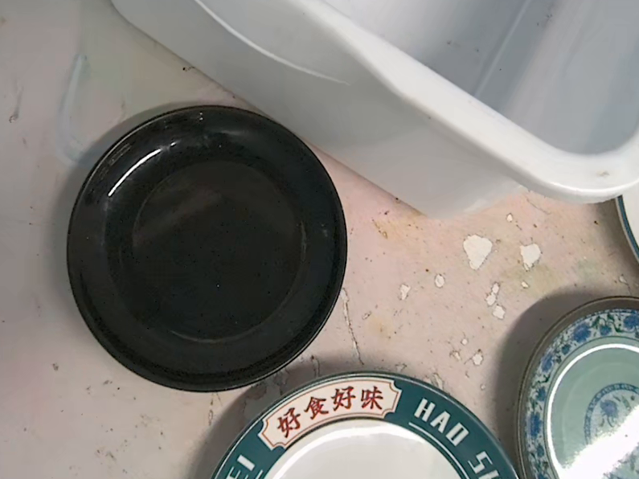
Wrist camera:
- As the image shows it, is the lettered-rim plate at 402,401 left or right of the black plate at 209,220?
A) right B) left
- A) right
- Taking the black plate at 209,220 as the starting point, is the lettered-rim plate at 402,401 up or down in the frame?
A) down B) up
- A) down
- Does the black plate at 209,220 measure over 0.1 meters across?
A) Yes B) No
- A) Yes
